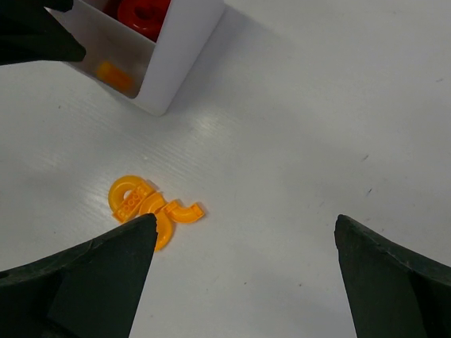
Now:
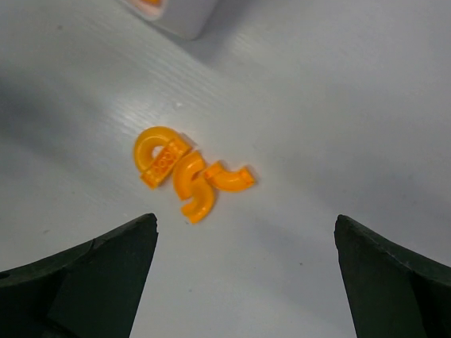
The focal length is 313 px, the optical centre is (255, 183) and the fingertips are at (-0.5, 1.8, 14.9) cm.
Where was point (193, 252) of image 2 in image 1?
[155, 278]
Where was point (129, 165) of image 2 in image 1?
[104, 207]
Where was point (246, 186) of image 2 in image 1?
[197, 218]
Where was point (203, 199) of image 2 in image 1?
[163, 229]
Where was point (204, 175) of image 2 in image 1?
[164, 211]
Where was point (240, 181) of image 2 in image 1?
[193, 214]
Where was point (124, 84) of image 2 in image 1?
[103, 146]
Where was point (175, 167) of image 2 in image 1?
[140, 205]
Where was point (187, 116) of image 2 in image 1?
[152, 167]
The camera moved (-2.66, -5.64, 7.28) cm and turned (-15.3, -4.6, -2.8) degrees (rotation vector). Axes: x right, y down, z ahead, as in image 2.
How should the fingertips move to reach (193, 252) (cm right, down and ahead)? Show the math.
Same point in image 1: (155, 278)
Lens distortion: small
Corrected for the turn = (155, 278) rotated by (15.3, 4.6, 2.8) degrees = (183, 187)
Disparity in y = 187 − 252 = -65 px
Pixels from centre = 187 − 183 = 4 px
Depth = (focal length × move down − pixels from centre × move ahead) ÷ disparity = (313 × (-5.64) − 4 × 7.28) ÷ (-65) = (-1765.32 − 29.12) ÷ (-65) = -1794.44 ÷ (-65) = 27.6 cm
Right of the camera = (x − centre x) × depth ÷ focal length = (193 − 255) × 27.6 ÷ 313 = -5.5 cm
Down from the camera = (y − centre y) × depth ÷ focal length = (252 − 183) × 27.6 ÷ 313 = 6.1 cm
Offset = (right, down, depth) − fingertips = (-5.5, 6.1, 27.6) − (-0.5, 1.8, 14.9) = (-5.0, 4.3, 12.7) cm
Between the fingers? no
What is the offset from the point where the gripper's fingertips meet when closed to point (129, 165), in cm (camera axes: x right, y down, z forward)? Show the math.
Same point in image 1: (104, 207)
Lens distortion: small
Corrected for the turn = (104, 207) rotated by (15.3, 4.6, 2.8) degrees = (133, 116)
Disparity in y = 116 − 165 = -49 px
Pixels from centre = 116 − 183 = -67 px
Depth = (focal length × move down − pixels from centre × move ahead) ÷ disparity = (313 × (-5.64) − (-67) × 7.28) ÷ (-49) = (-1765.32 − (-487.76)) ÷ (-49) = -1277.56 ÷ (-49) = 26.1 cm
Right of the camera = (x − centre x) × depth ÷ focal length = (129 − 255) × 26.1 ÷ 313 = -10.5 cm
Down from the camera = (y − centre y) × depth ÷ focal length = (165 − 183) × 26.1 ÷ 313 = -1.5 cm
Offset = (right, down, depth) − fingertips = (-10.5, -1.5, 26.1) − (-0.5, 1.8, 14.9) = (-10.0, -3.3, 11.2) cm
Between the fingers? no
